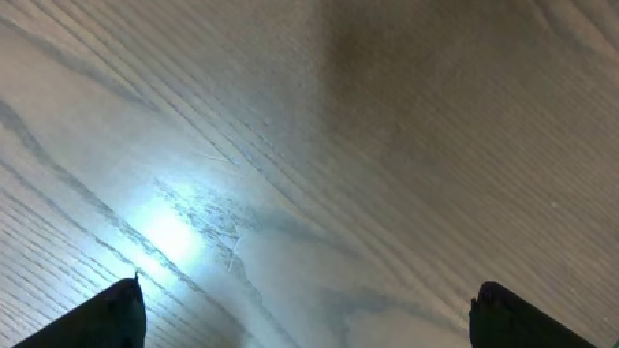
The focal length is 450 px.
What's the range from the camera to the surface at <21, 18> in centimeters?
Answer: 25 cm
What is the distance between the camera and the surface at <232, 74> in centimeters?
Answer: 26 cm
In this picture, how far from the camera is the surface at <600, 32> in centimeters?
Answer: 27 cm
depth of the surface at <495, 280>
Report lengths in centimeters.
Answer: 29 cm
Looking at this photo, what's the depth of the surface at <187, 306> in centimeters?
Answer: 28 cm
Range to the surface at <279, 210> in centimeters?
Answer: 27 cm
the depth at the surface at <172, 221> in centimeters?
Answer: 27 cm
